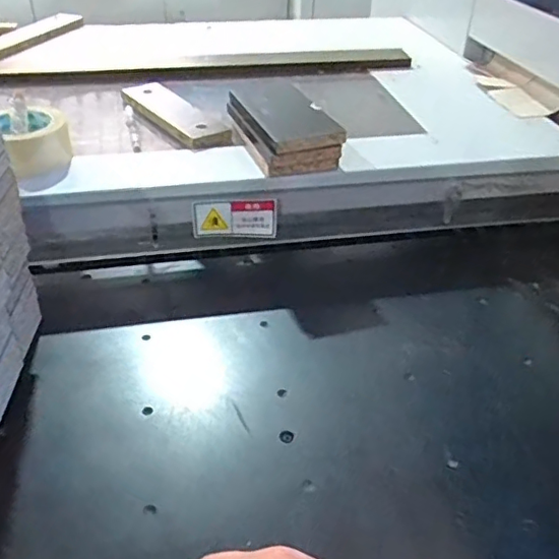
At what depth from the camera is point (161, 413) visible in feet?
1.81

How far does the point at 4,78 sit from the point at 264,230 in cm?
58.8

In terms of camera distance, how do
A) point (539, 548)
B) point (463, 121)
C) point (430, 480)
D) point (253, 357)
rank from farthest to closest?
1. point (463, 121)
2. point (253, 357)
3. point (430, 480)
4. point (539, 548)

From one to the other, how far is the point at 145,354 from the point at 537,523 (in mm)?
393

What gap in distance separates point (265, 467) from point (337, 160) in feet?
1.25

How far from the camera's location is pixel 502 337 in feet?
2.20

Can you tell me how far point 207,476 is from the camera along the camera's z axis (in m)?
0.50

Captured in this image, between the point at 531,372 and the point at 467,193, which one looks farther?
the point at 467,193

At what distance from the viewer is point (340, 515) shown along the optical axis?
1.559 ft

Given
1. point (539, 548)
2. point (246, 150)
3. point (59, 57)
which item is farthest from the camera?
point (59, 57)

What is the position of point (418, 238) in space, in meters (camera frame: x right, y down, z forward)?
(0.196, -0.058, 0.830)

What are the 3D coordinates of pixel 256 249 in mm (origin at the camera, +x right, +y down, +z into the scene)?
(-29, -39, 757)

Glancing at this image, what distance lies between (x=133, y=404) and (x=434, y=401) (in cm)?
29.3

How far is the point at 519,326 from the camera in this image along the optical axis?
69.3 cm

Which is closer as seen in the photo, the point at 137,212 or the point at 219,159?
the point at 137,212

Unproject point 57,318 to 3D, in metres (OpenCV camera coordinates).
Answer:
(-0.280, 0.049, 0.743)

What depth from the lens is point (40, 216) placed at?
67.1 centimetres

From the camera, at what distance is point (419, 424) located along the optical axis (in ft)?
1.82

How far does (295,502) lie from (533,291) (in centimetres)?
44.7

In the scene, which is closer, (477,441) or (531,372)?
(477,441)

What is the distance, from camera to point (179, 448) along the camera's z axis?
0.52 m

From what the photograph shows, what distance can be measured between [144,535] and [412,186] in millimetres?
543

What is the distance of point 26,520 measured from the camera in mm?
458
